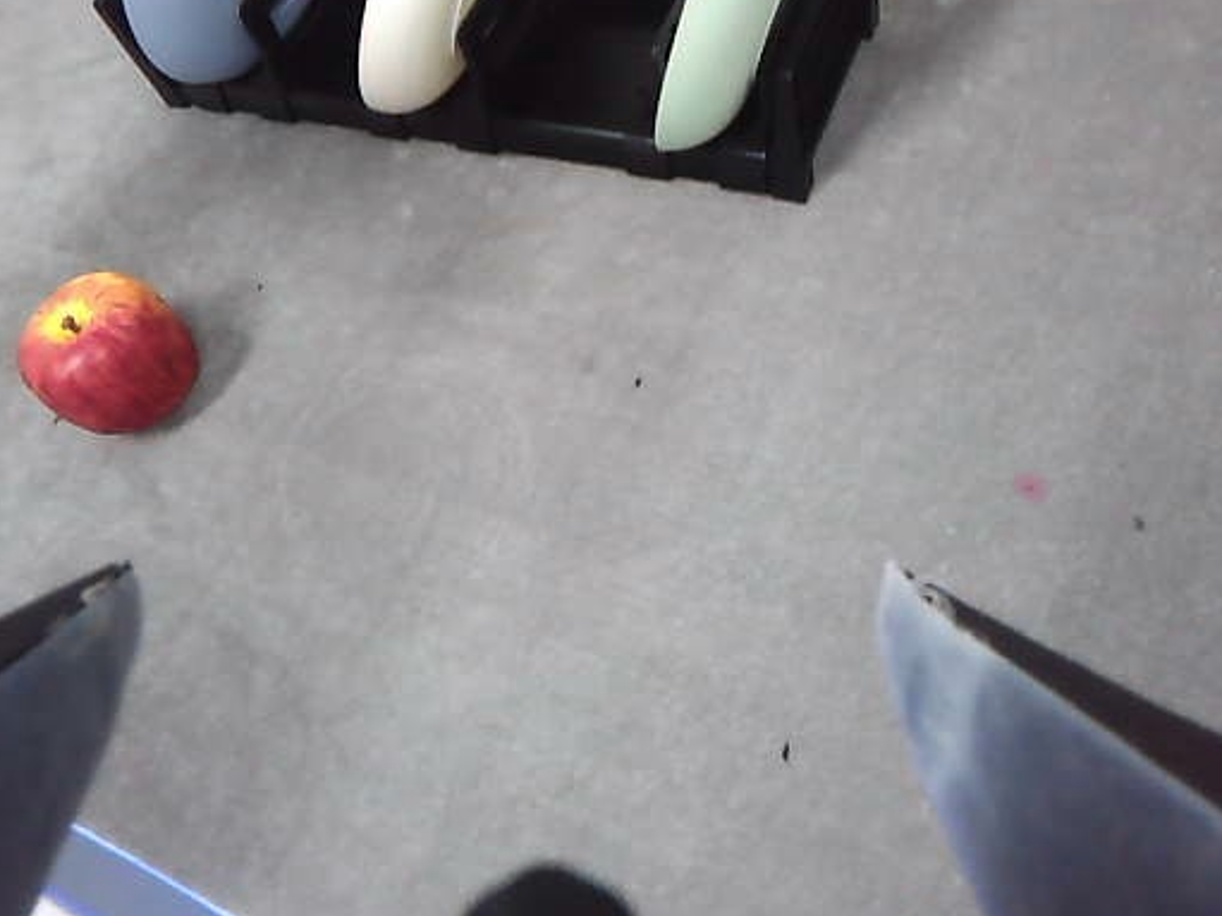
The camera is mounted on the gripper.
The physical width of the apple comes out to 7.6 centimetres.
